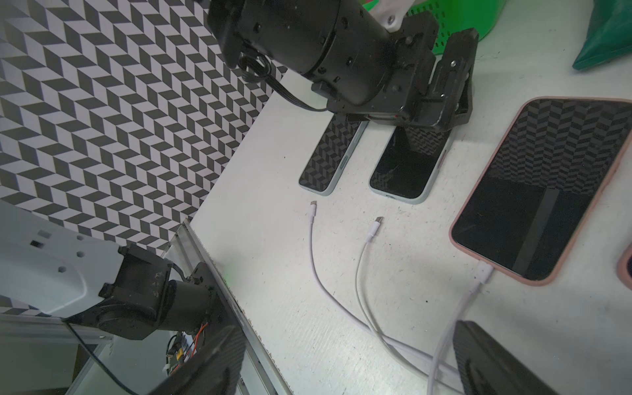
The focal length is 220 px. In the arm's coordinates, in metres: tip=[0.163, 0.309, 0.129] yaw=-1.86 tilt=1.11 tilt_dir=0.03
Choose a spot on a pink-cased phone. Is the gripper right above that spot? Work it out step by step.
Pink-cased phone: pixel (540, 191)
Going straight down, the gripper lands at: (408, 341)
Error right in the picture ≈ 0.122 m
Error up in the picture ≈ 0.093 m
Picture right, in the arm's axes = (cos(yaw), sin(yaw)) = (cos(-1.86), sin(-1.86)) = (-0.285, -0.958)
Picture up, in the arm's axes = (-sin(yaw), cos(yaw)) = (0.958, -0.285)
Move = error right · picture right + error up · picture up = 0.122 · (-0.285, -0.958) + 0.093 · (0.958, -0.285) = (0.054, -0.143) m
New position = tip + move = (0.163, 0.309) + (0.054, -0.143) = (0.217, 0.166) m
Distance to move = √(0.054² + (-0.143)²) = 0.153 m
Lined up (within 0.02 m)? 0.153 ≥ 0.02, so no
